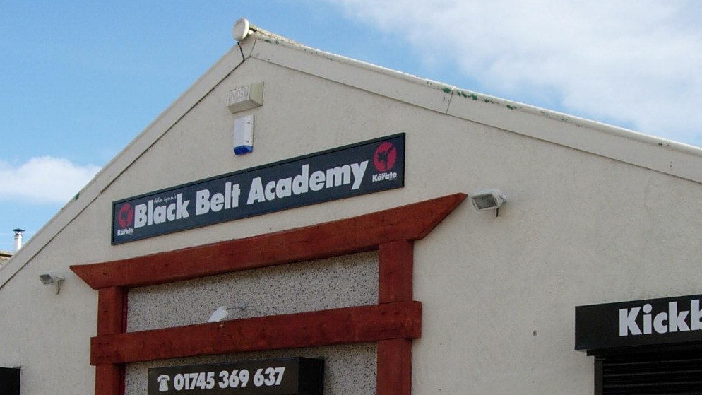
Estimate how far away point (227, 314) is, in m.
10.914
